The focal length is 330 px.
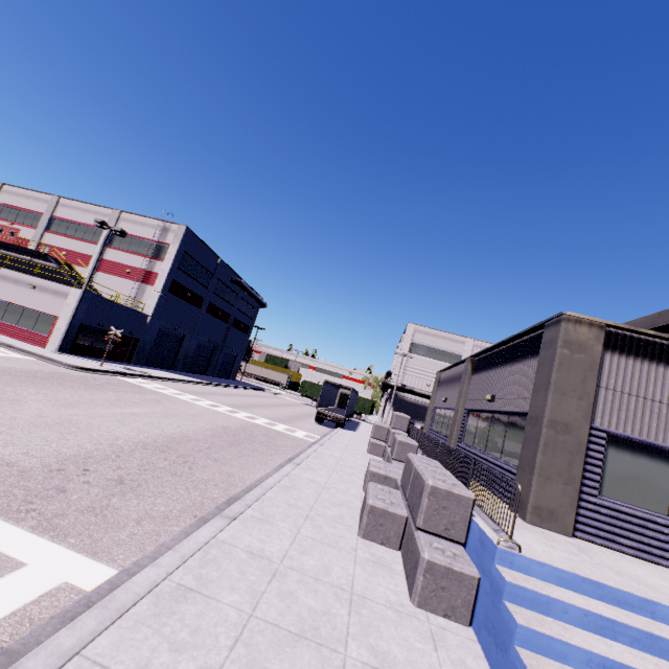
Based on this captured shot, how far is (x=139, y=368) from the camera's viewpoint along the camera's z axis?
99.1 ft

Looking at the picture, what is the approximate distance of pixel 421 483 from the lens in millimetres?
7238

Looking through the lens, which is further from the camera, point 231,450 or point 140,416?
point 140,416

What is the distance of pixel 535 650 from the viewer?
4164mm

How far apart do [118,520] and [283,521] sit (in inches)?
124

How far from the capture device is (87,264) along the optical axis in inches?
1389

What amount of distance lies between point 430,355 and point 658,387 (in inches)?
1495

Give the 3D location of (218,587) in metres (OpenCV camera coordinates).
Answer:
(-1.58, 3.48, 4.59)

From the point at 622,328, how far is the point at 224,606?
9.94 metres

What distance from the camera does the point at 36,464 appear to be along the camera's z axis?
7.12 meters

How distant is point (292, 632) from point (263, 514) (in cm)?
334

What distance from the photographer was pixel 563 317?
8312 millimetres

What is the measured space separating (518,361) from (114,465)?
39.2ft

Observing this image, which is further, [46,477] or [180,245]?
[180,245]

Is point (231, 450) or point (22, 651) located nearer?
point (22, 651)

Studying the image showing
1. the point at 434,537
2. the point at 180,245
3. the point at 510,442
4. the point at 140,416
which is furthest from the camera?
the point at 180,245

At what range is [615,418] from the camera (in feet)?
25.9

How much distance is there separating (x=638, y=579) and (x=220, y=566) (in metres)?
7.03

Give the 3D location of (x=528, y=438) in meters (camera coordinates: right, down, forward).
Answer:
(4.88, 2.62, 8.41)

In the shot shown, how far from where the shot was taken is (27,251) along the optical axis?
3253 cm

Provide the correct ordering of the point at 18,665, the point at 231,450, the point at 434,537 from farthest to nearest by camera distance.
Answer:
the point at 231,450 → the point at 434,537 → the point at 18,665

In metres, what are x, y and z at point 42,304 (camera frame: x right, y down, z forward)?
(-22.41, -2.29, 25.66)

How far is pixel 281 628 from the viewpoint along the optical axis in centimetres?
419
